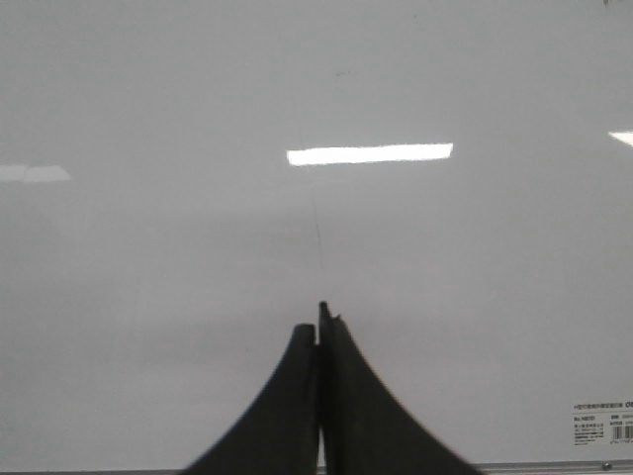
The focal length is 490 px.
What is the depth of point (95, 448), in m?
0.314
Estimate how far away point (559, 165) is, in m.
0.292
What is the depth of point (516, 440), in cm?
30.1
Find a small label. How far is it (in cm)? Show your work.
Position in the image: (601, 421)
Edge pixels: (602, 403), (603, 442)
Apparent size = sqrt((603 - 602)^2 + (442 - 403)^2) = 39 px
Actual size: about 2.4 cm
Depth = focal length * actual size / apparent size = 490 * 2.4 / 39 = 30.2 cm
